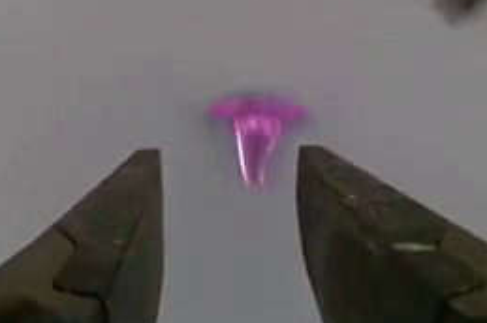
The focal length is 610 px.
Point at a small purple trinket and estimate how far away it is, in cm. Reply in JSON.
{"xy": [258, 113], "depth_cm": 15.2}
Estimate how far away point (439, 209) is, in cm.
14.8
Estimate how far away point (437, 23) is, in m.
0.152
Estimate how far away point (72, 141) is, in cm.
15.5
